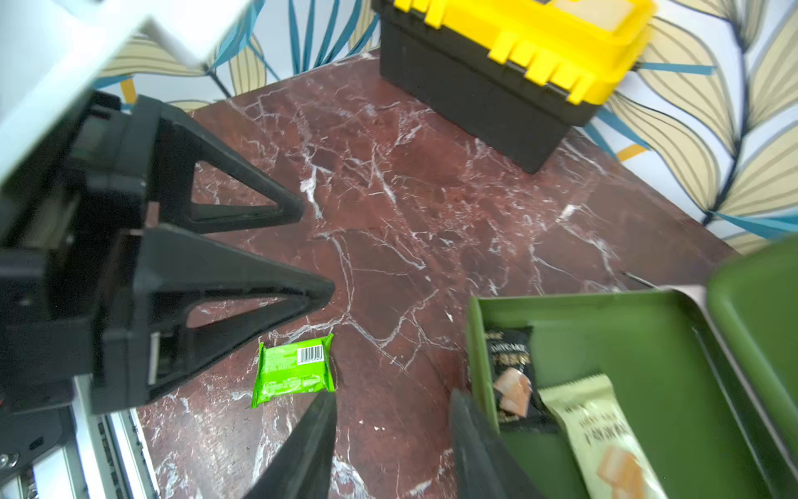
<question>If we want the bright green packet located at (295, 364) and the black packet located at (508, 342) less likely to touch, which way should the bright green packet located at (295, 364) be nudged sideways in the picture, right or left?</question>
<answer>left</answer>
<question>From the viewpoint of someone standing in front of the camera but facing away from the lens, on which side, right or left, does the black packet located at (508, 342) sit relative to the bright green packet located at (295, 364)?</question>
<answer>right</answer>
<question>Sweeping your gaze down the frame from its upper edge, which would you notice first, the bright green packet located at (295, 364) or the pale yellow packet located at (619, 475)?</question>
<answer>the bright green packet</answer>
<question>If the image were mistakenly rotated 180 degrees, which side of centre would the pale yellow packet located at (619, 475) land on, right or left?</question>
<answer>left</answer>
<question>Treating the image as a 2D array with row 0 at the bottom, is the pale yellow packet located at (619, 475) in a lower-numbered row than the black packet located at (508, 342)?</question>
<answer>yes</answer>
